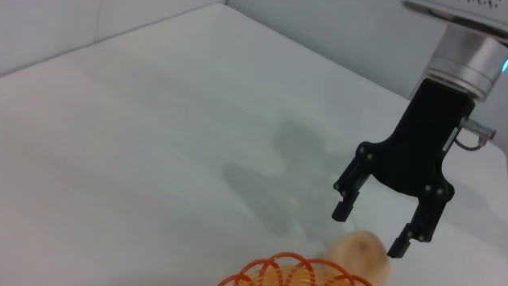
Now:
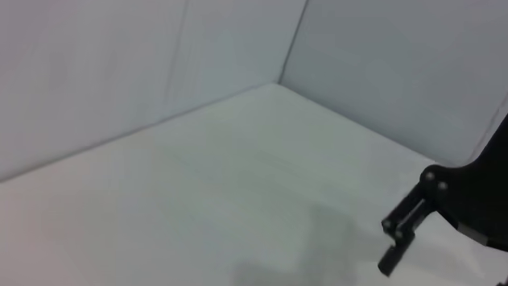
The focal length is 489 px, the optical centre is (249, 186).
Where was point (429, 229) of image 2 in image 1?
hidden
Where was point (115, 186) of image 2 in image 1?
[44, 112]
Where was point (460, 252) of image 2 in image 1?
hidden
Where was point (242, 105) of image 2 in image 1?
[186, 26]
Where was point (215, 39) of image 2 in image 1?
out of view
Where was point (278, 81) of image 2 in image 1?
[225, 1]
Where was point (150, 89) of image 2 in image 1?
[80, 5]
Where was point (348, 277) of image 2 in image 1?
[293, 203]
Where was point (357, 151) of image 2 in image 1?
[305, 77]
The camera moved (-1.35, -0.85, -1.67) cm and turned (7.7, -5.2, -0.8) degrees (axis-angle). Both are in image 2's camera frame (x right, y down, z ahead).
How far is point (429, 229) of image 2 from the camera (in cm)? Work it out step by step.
In image 1: hidden, so can't triangulate
Estimated depth ≈ 69.3 cm
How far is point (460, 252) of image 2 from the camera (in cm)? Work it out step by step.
In image 1: hidden, so can't triangulate
Estimated depth ≈ 66.5 cm
